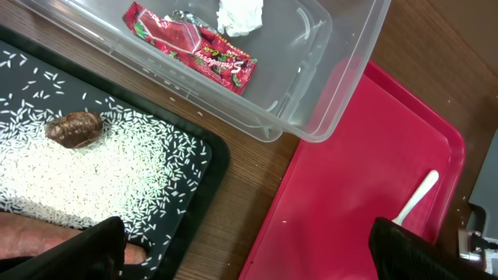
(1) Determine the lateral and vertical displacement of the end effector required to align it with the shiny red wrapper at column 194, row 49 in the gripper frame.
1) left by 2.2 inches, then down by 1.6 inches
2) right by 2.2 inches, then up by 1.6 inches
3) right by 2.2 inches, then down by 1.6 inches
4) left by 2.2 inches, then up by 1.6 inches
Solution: 4
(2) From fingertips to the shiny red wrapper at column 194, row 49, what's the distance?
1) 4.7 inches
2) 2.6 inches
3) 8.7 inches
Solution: 3
